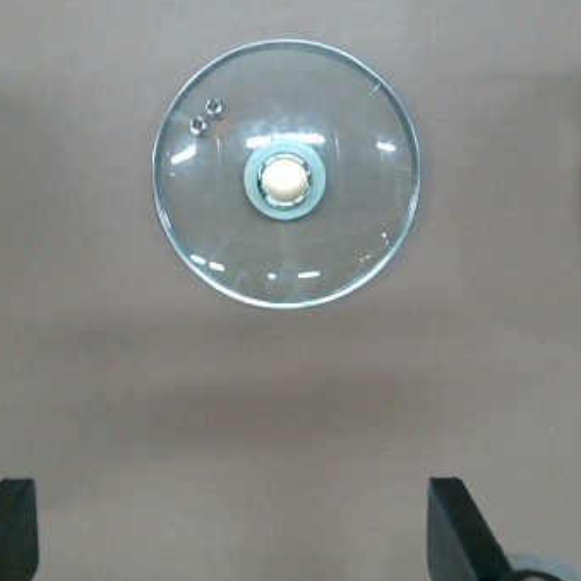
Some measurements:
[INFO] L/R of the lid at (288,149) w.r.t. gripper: right
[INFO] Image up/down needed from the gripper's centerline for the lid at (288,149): up
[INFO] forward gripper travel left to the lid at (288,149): 40.8 centimetres
